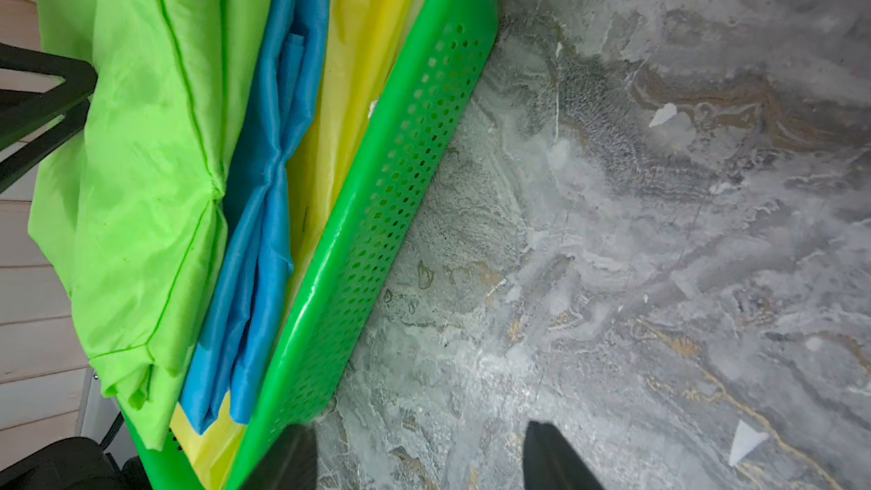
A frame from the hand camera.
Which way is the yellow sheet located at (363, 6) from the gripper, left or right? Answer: left
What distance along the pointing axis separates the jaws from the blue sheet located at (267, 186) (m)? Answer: 0.110
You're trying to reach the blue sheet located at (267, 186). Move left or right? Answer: left
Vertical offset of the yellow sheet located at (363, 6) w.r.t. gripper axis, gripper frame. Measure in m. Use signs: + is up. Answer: 0.070
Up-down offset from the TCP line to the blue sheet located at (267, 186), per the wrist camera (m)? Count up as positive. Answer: 0.005
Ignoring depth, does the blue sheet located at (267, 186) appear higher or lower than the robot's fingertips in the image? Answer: higher
